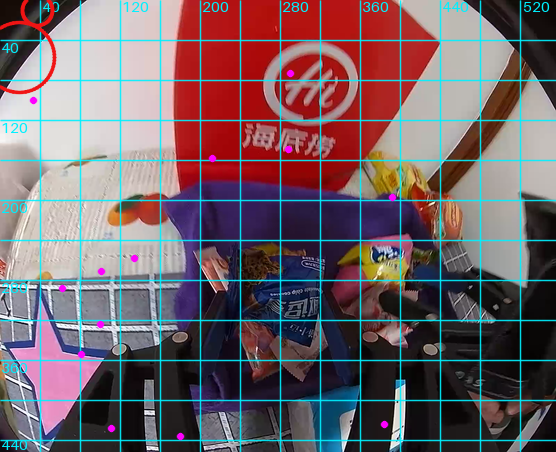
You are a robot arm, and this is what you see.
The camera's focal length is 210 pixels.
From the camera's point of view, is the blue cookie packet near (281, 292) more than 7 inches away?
no

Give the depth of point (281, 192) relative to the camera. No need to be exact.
9 inches

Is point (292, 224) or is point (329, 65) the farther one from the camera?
point (292, 224)

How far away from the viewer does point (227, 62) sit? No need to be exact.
4 inches

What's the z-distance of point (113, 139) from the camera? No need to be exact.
9 inches

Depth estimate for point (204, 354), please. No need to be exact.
3 inches

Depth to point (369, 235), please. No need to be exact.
11 inches

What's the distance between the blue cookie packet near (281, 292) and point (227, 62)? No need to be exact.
6 inches

